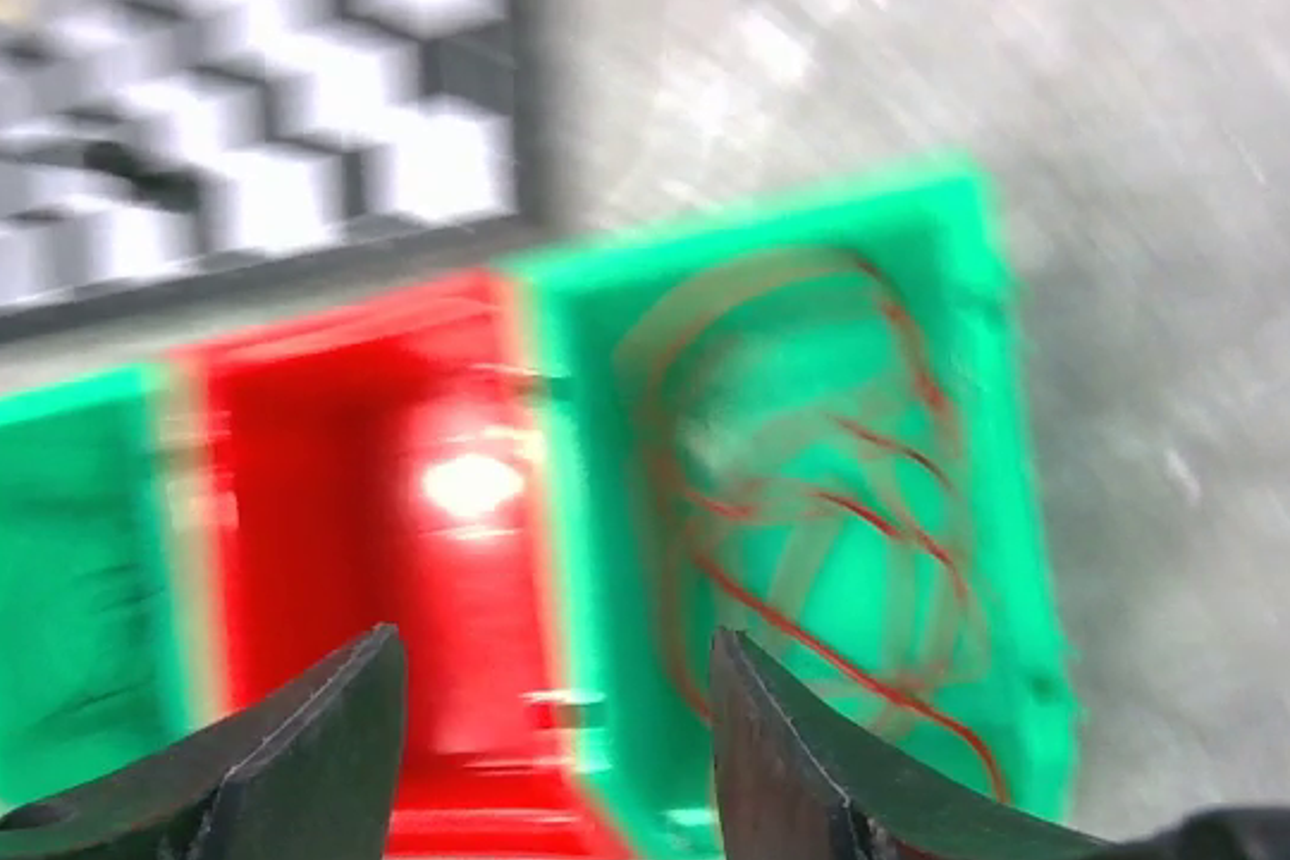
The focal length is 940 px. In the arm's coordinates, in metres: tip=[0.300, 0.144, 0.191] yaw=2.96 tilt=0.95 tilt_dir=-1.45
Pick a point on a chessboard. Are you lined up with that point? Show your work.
Chessboard: pixel (170, 134)
Going straight down, the gripper lands at: (777, 594)
Error right in the picture ≈ -0.229 m
Error up in the picture ≈ 0.175 m
Picture right, in the arm's axes = (cos(yaw), sin(yaw)) = (cos(2.96), sin(2.96)) = (-0.984, 0.181)
Picture up, in the arm's axes = (-sin(yaw), cos(yaw)) = (-0.181, -0.984)
Move = error right × picture right + error up × picture up = -0.229 × (-0.984, 0.181) + 0.175 × (-0.181, -0.984) = (0.194, -0.214) m
New position = tip + move = (0.300, 0.144) + (0.194, -0.214) = (0.494, -0.070) m
Length of the move = √(0.194² + (-0.214)²) = 0.289 m
Lined up (within 0.02 m)? 0.289 ≥ 0.02, so no
